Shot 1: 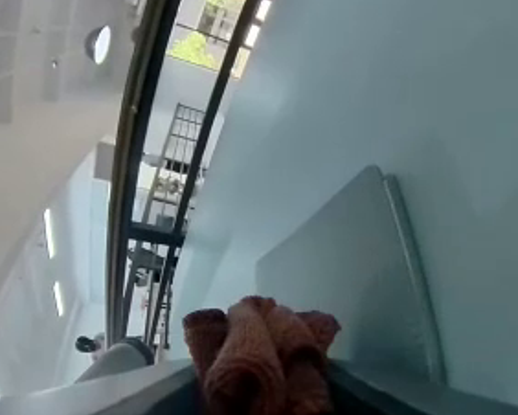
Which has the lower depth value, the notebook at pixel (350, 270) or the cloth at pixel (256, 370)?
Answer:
The cloth
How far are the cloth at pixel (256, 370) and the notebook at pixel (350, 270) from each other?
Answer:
7.7cm
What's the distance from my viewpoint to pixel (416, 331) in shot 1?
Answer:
8.9cm
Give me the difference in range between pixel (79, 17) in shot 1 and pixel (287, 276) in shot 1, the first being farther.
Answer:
364.6cm
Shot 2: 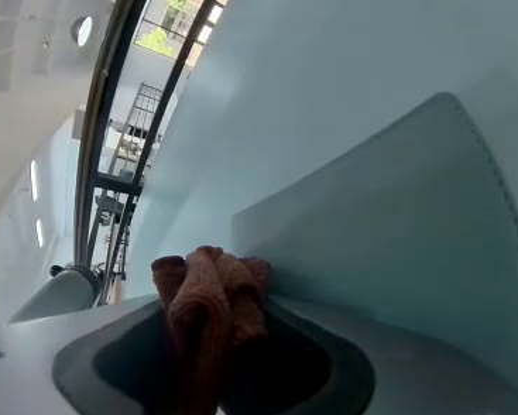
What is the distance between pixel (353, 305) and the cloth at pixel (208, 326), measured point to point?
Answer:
5.7cm
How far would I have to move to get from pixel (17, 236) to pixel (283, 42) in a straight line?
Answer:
596.7cm
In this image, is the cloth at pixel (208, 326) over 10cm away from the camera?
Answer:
No
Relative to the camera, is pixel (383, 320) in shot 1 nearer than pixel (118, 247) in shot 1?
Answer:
Yes
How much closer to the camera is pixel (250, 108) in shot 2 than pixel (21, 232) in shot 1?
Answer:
220.9cm
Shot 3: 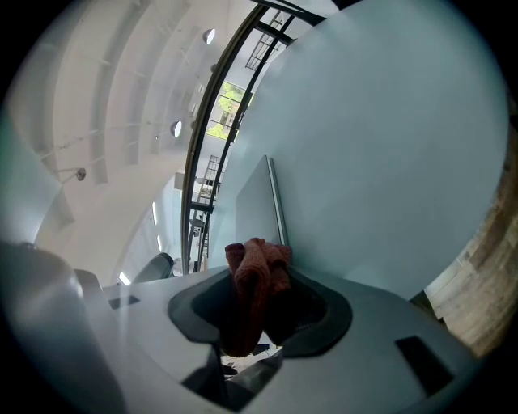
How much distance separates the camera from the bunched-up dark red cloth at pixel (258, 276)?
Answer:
7.2cm
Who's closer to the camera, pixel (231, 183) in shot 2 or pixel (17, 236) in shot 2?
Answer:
Pixel (231, 183) in shot 2
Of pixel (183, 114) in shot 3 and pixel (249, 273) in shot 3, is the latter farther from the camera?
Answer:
No
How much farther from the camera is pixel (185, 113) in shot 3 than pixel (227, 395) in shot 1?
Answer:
402.7cm
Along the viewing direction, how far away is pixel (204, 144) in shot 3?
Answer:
547.2cm
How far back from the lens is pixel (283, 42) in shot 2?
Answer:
17.6cm
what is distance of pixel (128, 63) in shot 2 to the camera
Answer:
430.2cm
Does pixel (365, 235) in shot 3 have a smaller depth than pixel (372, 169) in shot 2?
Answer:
Yes
